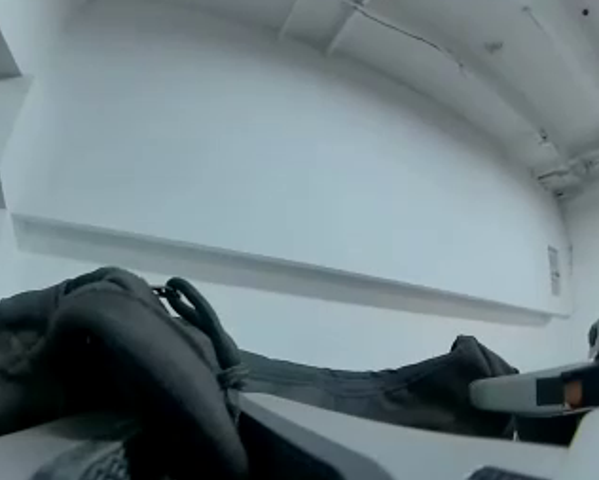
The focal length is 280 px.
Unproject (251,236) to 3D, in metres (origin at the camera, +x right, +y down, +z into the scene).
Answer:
(-0.219, -0.019, 1.319)

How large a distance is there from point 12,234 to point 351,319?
1818 millimetres

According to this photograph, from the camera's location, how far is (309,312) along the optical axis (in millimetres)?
1542

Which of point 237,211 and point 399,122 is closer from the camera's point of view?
point 237,211

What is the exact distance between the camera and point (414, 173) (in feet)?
6.550

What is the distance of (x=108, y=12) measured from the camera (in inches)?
48.84

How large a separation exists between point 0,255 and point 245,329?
120.3 centimetres

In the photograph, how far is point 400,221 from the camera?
181.6 centimetres

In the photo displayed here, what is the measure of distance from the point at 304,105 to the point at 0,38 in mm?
1587

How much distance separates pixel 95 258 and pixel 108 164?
0.455m

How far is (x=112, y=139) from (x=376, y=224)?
1467mm

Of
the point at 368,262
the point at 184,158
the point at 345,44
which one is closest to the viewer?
the point at 184,158

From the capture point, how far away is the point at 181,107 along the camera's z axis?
51.36 inches

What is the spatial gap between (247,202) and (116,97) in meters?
0.860

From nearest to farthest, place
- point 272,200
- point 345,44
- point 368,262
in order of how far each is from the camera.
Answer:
point 272,200 < point 368,262 < point 345,44

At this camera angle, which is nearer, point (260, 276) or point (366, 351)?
point (260, 276)

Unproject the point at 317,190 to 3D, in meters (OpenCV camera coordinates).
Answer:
(0.099, -0.260, 1.564)

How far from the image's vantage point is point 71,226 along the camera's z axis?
96.7cm

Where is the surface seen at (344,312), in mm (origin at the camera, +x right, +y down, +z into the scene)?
(260, 400, 1646)

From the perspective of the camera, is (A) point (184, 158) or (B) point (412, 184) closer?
(A) point (184, 158)

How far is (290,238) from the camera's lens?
4.652 ft

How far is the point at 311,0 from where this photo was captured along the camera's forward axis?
156.3 centimetres

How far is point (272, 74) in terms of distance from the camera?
1.636 metres
